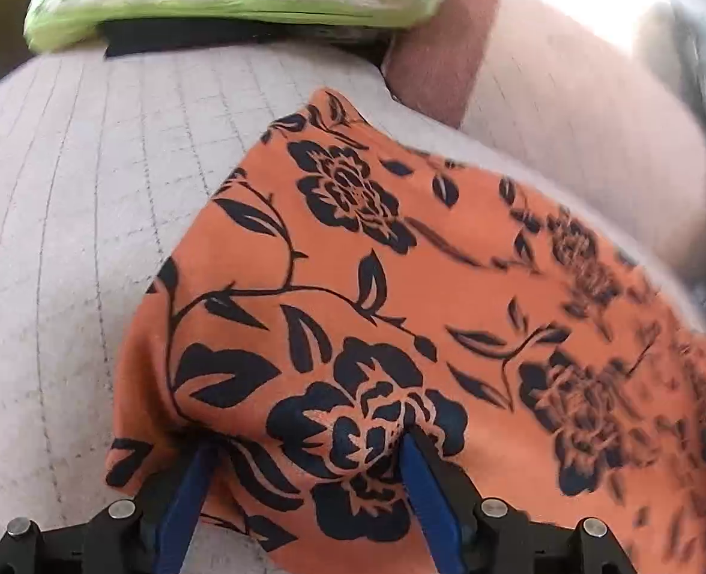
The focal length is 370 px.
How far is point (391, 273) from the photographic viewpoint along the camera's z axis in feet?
0.528

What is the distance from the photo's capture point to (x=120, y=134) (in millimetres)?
225

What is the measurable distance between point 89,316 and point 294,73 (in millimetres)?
330

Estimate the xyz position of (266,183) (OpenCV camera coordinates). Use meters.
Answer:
(-0.036, -0.046, 0.152)

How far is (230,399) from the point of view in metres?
0.089

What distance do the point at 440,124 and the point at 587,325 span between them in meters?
0.254

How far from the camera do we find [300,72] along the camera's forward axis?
35.4 cm

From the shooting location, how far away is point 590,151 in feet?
1.090

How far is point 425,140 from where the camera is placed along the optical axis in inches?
12.32

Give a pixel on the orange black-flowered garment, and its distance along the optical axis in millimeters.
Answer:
(425, 313), 155 millimeters

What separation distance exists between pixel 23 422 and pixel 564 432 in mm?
246

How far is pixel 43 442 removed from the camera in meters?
0.097

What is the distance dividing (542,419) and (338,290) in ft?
0.366

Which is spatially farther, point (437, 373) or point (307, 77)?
point (307, 77)

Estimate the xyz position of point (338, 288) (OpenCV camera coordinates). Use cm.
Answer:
(-0.5, 0.1, 13.7)

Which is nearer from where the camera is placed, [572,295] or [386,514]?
[386,514]

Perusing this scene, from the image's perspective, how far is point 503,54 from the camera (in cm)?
30.8
